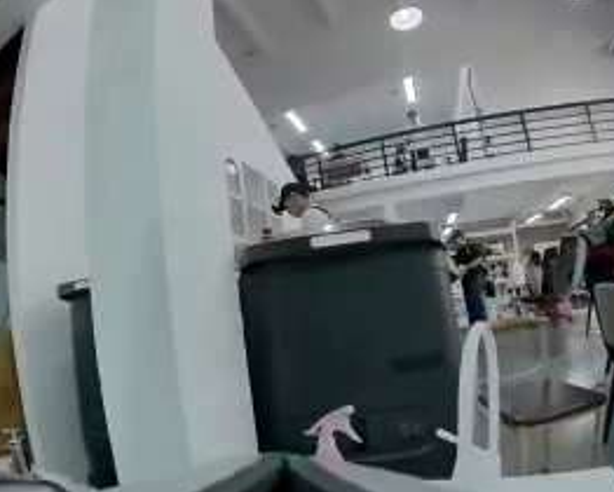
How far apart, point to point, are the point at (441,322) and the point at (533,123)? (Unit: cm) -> Approximately 567.2cm.
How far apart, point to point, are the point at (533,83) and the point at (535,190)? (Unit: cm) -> Approximately 176.8cm.
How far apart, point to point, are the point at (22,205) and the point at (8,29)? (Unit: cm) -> Approximately 104.7cm.
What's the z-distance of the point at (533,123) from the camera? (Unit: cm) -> Depth: 499.6cm.
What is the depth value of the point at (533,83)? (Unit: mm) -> 5066mm.
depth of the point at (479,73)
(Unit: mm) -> Looks like 5354mm.
